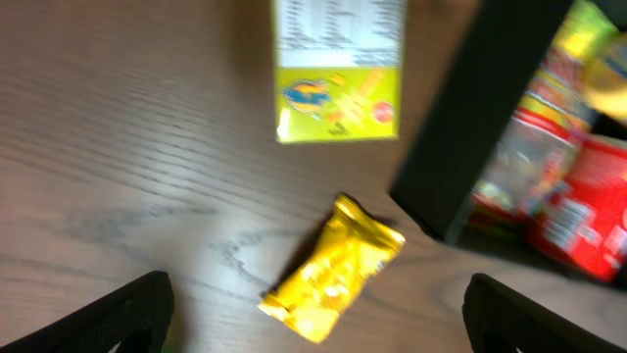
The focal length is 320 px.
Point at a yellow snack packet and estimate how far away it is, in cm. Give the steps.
Position in the image: (360, 243)
Endpoints: (291, 328), (372, 219)
Apparent size = √((372 − 291)² + (328 − 219)²) = 136 px
Real size ≈ 11.6 cm
Distance from the camera = focal length × real size ÷ apparent size = 320 × 11.6 ÷ 136 = 27.3 cm
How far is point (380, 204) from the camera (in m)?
0.27
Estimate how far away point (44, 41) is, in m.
0.18
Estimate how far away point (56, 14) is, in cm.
17.9
